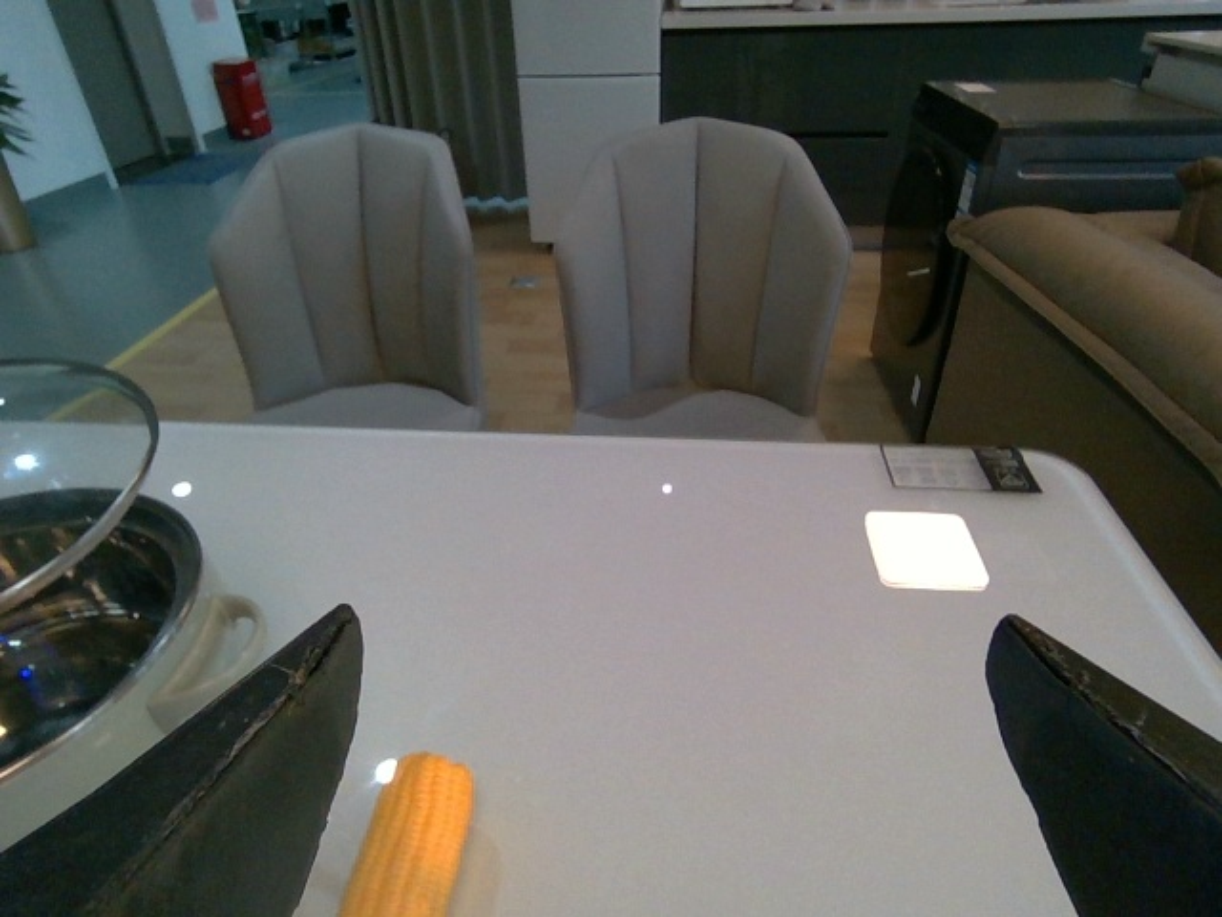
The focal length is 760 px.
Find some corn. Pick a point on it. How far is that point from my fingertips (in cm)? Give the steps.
Where the fingertips would meet: pixel (671, 638), depth ≈ 10.0 cm
Corn: pixel (405, 870), depth ≈ 36.0 cm
Ahead = object depth - fingertip depth = 36.0 - 10.0 = 26.0 cm
Right of the fingertips ≈ -10.6 cm
Down from the fingertips ≈ 17.0 cm
Straight-line distance = √(ahead² + right² + down²) = √(26.0² + (-10.6)² + 17.0²) = 32.8 cm
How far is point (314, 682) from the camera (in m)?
0.085
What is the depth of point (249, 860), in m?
0.075
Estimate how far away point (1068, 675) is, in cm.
8.5
